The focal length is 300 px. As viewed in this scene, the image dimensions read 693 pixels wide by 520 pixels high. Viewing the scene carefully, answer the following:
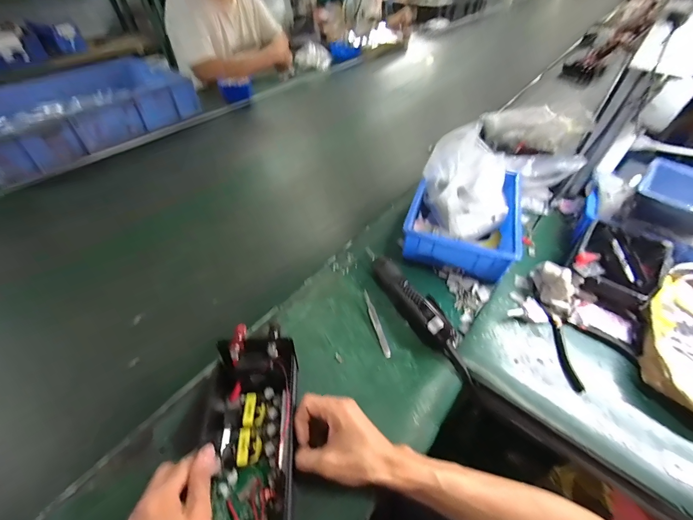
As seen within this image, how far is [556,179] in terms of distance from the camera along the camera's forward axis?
2.303 feet

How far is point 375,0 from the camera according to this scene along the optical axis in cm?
195.2

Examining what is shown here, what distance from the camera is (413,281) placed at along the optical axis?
58.4 cm

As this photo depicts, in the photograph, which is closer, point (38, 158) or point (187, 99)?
point (38, 158)

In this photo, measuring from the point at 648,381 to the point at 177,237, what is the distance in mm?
1269

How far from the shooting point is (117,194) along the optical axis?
38.05 inches

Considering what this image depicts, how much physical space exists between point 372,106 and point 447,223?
152.4 cm

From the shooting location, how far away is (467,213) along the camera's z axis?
0.608 m

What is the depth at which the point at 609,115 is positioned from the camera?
1.942ft

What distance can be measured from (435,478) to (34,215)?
110.1 cm

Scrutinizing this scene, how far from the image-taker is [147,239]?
1.029 m

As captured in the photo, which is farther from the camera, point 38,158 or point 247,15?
point 247,15

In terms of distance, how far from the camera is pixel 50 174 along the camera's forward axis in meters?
0.812

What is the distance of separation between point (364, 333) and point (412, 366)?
91mm

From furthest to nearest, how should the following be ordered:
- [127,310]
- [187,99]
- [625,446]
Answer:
[187,99], [127,310], [625,446]

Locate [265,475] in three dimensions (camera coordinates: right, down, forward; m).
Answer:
(-0.096, 0.255, 0.359)

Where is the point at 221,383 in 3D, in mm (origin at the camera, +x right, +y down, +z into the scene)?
(-169, 167, 414)

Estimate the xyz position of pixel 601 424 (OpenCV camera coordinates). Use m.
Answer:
(0.336, 0.216, 0.401)

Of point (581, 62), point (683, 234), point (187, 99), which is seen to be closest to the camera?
point (683, 234)

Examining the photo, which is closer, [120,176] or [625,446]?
[625,446]

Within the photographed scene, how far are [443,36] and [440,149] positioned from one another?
190.1 cm

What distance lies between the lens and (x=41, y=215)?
817mm

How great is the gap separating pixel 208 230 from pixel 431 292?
0.995 metres
